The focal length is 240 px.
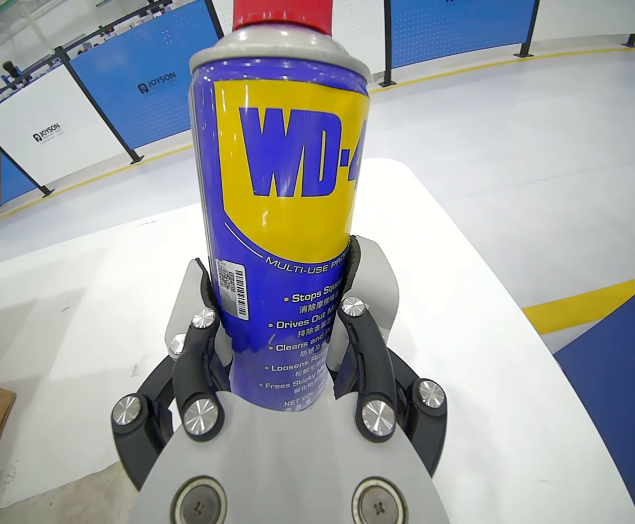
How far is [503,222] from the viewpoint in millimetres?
953

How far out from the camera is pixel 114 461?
0.523 ft

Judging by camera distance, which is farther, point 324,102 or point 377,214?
point 377,214

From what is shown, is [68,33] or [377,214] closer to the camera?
[377,214]

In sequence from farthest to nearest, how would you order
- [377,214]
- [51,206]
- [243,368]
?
[51,206] → [377,214] → [243,368]

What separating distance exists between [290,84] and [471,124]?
1.991 m

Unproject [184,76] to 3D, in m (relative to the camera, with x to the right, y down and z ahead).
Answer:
(-1.030, -1.684, 2.149)

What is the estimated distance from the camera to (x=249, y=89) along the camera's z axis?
6.1 centimetres

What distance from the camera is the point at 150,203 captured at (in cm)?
192.9

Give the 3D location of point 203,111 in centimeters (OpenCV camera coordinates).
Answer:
(-2.7, -4.3, 6.8)

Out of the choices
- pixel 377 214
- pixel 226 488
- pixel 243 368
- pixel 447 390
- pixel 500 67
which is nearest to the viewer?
pixel 226 488

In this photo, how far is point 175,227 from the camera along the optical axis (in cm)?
32.0

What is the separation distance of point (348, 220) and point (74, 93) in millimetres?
3368

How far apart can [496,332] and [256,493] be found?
0.559ft

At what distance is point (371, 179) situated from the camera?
0.281 metres

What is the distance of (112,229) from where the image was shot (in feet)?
1.193

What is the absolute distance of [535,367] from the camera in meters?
0.128

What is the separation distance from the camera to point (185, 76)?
2150mm

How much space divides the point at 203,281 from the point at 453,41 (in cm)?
314.9

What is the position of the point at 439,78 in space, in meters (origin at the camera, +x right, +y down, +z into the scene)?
(1.326, -1.662, 2.040)

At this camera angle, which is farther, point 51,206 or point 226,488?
point 51,206

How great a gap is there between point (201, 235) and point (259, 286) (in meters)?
0.235

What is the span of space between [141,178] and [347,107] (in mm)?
2789
